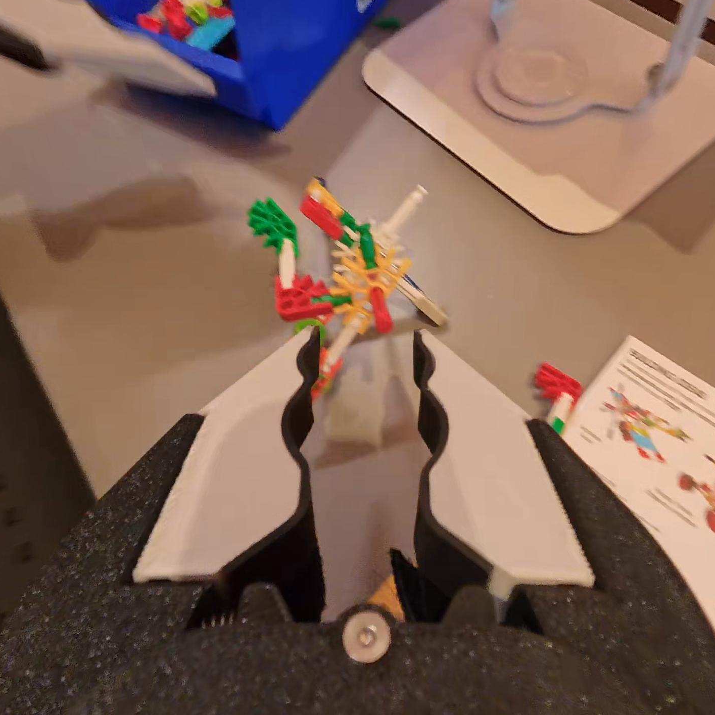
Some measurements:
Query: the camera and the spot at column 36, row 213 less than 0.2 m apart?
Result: No.
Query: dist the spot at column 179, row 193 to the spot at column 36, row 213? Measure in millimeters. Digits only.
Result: 114
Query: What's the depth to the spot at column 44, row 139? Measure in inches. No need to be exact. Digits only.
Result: 14
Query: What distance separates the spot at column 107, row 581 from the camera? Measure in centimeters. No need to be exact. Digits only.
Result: 6
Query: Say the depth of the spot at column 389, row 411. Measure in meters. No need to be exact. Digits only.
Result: 0.23
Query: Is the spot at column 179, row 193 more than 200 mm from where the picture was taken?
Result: Yes.
